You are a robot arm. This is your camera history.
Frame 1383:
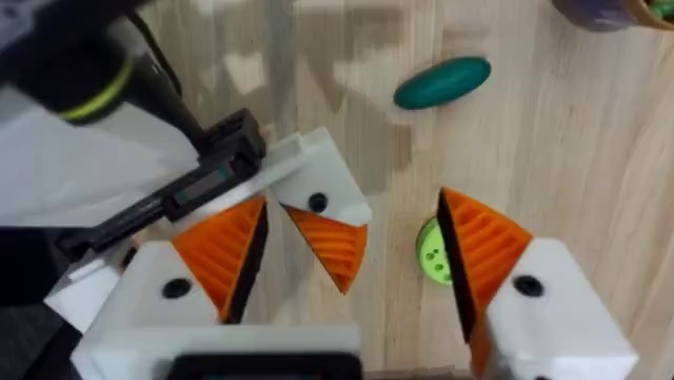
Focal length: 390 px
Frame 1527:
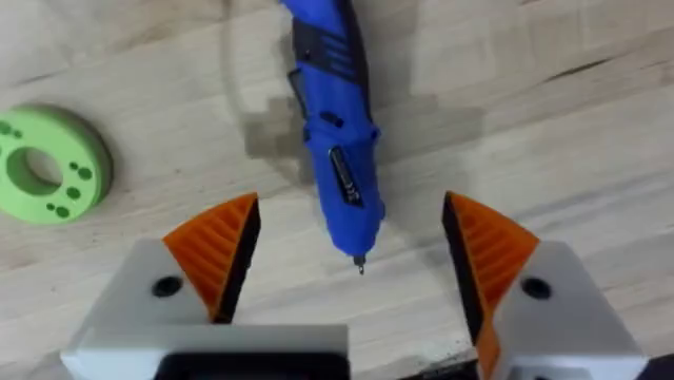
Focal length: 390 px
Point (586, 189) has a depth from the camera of 34.5 centimeters.
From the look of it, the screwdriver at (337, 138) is 26.8 centimeters from the camera.
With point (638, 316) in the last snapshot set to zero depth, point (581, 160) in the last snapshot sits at -7.3 centimeters.
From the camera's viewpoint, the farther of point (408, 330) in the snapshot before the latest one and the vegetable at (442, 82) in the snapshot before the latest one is point (408, 330) in the snapshot before the latest one.
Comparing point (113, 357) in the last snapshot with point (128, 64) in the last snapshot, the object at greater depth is point (128, 64) in the last snapshot.
